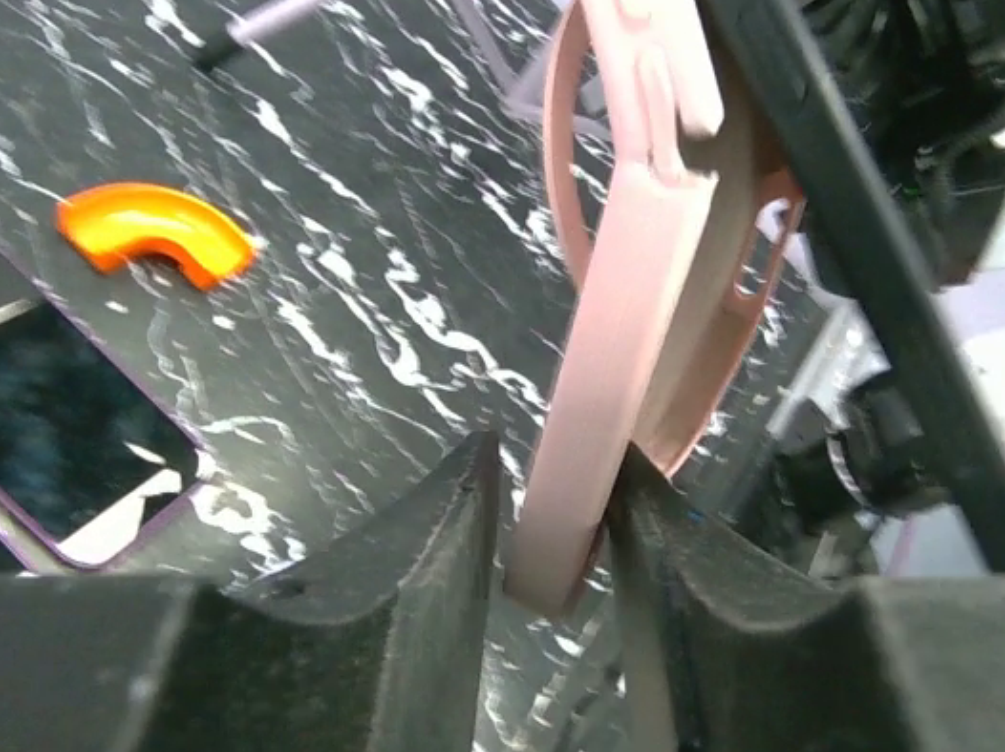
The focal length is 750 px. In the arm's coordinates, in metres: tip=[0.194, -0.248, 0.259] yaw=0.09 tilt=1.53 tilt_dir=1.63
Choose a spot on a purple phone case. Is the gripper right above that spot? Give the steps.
Purple phone case: pixel (23, 522)
Going straight down, the gripper lands at: (244, 692)
Error right in the image ≈ -0.100 m
Error up in the image ≈ 0.049 m
Image right, in the arm's axes = (cos(yaw), sin(yaw)) = (cos(0.09), sin(0.09)) = (0.996, 0.090)
Image up, in the arm's axes = (-sin(yaw), cos(yaw)) = (-0.090, 0.996)
Move = error right · image right + error up · image up = -0.100 · (0.996, 0.090) + 0.049 · (-0.090, 0.996) = (-0.104, 0.040) m
Target = tip + move = (0.194, -0.248) + (-0.104, 0.040) = (0.090, -0.208) m
Distance to move = √((-0.104)² + 0.040²) = 0.111 m
Lined up (within 0.02 m)? 0.111 ≥ 0.02, so no
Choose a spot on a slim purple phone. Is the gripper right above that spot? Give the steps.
Slim purple phone: pixel (83, 459)
Going straight down, the gripper lands at: (244, 692)
Error right in the image ≈ -0.090 m
Error up in the image ≈ 0.080 m
Image right, in the arm's axes = (cos(yaw), sin(yaw)) = (cos(0.09), sin(0.09)) = (0.996, 0.090)
Image up, in the arm's axes = (-sin(yaw), cos(yaw)) = (-0.090, 0.996)
Move = error right · image right + error up · image up = -0.090 · (0.996, 0.090) + 0.080 · (-0.090, 0.996) = (-0.097, 0.072) m
Target = tip + move = (0.194, -0.248) + (-0.097, 0.072) = (0.097, -0.176) m
Distance to move = √((-0.097)² + 0.072²) = 0.121 m
Lined up (within 0.02 m)? 0.121 ≥ 0.02, so no
